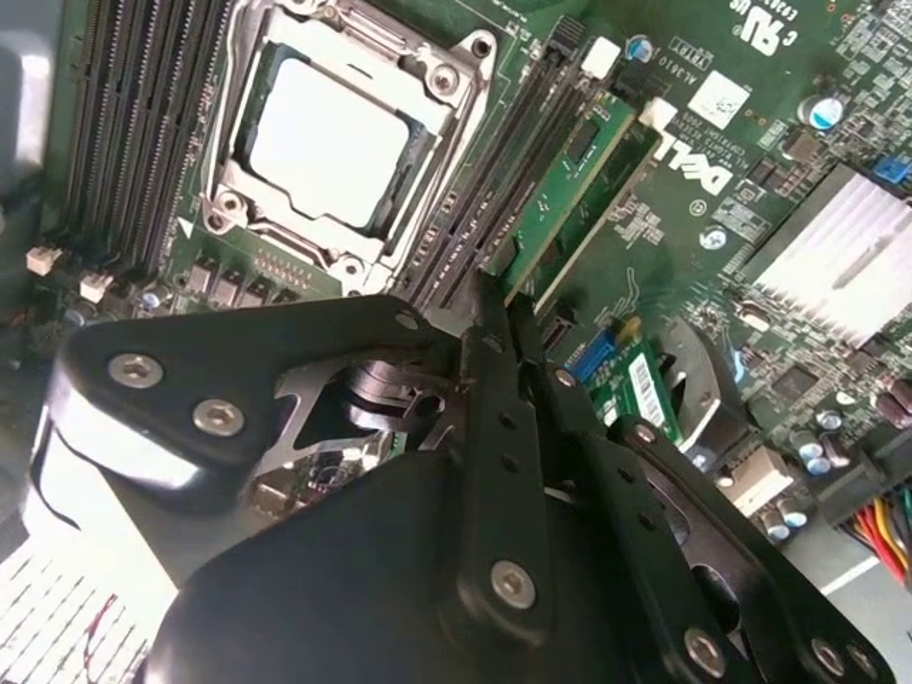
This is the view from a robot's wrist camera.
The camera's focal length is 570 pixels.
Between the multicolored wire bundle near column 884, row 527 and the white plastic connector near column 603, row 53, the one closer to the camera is the white plastic connector.
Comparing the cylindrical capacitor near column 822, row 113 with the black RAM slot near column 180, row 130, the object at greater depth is the black RAM slot.
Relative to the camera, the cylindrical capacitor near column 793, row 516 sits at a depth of 22.4 cm.
